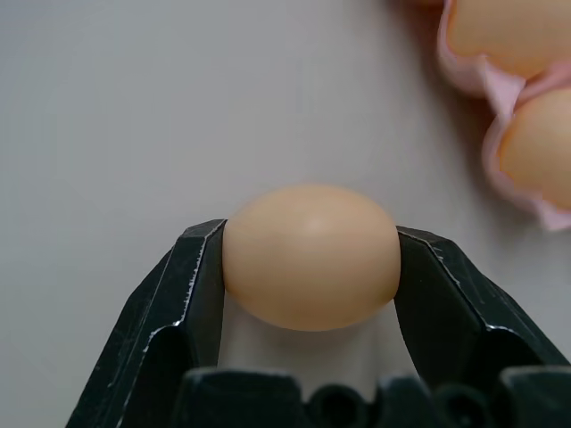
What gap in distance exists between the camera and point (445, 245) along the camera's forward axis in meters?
0.076

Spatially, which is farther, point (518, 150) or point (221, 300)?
point (518, 150)

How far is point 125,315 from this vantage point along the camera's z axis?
0.063 meters

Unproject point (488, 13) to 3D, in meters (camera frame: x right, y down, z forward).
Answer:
(0.066, -0.064, 0.111)

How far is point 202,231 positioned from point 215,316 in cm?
2.1

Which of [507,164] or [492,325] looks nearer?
[492,325]

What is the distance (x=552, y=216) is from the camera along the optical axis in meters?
0.108

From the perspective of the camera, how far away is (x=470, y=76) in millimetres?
121

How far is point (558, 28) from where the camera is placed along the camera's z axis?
0.110m

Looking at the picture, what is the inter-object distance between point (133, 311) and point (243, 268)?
27mm

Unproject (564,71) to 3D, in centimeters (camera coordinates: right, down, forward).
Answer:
(9.7, -4.9, 11.9)

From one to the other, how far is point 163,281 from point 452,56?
12.0cm

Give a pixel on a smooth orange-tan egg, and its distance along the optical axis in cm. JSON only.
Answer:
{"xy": [311, 255], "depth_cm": 7.8}

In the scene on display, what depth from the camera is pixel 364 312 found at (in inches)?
3.29

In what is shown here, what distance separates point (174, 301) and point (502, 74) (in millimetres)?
126

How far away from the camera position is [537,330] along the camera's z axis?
0.061m

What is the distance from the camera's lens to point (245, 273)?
0.082 metres

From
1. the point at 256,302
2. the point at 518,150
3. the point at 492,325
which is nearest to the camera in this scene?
the point at 492,325
